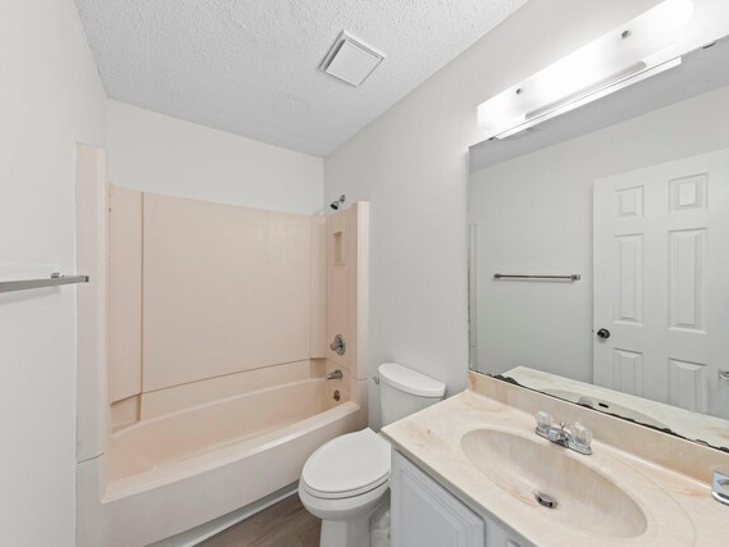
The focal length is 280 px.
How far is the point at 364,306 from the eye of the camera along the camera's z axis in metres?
1.95

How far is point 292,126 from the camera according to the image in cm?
197

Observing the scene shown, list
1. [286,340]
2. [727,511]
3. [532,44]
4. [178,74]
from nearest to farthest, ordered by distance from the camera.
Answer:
[727,511], [532,44], [178,74], [286,340]

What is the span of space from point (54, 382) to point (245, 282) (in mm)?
1231

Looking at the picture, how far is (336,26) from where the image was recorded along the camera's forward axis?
119 centimetres

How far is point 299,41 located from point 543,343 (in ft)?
5.33

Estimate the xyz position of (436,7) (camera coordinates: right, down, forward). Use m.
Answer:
(0.27, -1.04, 1.12)

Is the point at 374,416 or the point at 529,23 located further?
the point at 374,416

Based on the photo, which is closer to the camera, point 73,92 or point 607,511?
point 607,511

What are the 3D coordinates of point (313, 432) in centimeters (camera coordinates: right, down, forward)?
(-30, 91, 162)

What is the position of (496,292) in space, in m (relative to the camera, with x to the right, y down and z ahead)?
(0.56, 0.08, 1.24)

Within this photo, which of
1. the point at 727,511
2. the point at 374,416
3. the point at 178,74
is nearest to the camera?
the point at 727,511

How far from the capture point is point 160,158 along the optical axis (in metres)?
1.81

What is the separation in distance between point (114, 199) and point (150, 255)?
357 mm

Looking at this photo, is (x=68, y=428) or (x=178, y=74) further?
(x=178, y=74)

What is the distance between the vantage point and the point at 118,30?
3.86 feet

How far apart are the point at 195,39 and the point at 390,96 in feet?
3.25

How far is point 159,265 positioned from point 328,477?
5.11 feet

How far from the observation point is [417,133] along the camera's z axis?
1.58m

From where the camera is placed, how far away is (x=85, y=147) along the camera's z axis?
1.11 meters

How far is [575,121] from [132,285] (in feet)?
7.52

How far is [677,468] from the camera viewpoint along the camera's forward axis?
78 centimetres

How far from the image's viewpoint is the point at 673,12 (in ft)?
2.62
